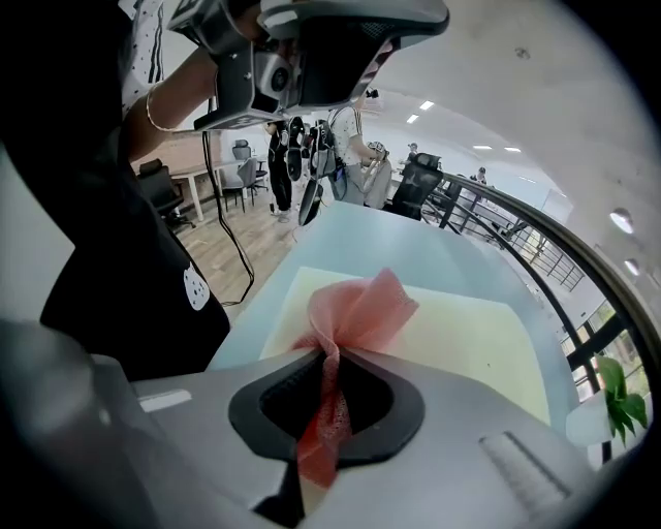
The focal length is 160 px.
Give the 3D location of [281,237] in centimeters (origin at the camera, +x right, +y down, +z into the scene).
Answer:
(-59.0, -37.5, 183.4)

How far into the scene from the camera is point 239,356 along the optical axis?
0.14 meters

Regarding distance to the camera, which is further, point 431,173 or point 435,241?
point 431,173

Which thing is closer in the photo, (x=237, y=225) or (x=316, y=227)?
(x=316, y=227)

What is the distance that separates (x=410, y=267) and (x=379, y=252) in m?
0.08

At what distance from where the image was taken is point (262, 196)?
9.539 ft

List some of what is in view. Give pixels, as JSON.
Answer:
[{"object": "cloth", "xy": [355, 309]}, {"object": "board", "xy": [466, 340]}]

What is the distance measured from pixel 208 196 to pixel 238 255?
2378 mm

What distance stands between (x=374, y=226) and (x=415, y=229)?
0.552 ft

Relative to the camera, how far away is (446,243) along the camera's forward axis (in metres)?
0.46

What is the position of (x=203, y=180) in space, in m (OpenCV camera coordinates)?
(-2.526, -1.761, 2.384)

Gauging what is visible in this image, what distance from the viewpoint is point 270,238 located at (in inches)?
70.21

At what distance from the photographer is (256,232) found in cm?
184.7

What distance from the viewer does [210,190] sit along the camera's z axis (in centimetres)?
260.5

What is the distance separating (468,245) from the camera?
0.49 meters

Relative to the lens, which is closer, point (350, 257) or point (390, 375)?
point (390, 375)

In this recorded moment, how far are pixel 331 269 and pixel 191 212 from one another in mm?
3285

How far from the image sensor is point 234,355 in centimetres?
14.2
